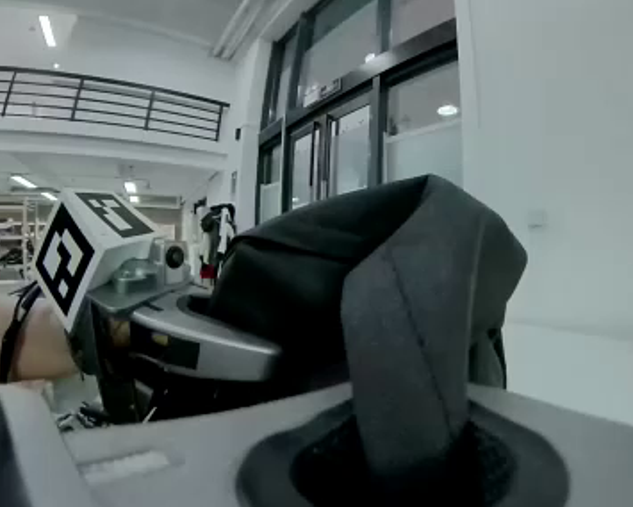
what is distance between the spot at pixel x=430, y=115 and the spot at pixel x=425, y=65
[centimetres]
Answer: 44.9 centimetres or so.
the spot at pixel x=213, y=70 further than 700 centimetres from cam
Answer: nope
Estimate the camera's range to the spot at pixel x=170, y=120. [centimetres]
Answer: 453.1 centimetres, roughly.
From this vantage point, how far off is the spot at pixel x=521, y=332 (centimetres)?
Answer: Approximately 90.5 centimetres.
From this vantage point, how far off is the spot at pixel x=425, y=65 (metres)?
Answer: Estimated at 1.773 metres.
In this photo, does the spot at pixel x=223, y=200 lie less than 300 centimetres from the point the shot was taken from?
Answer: nope
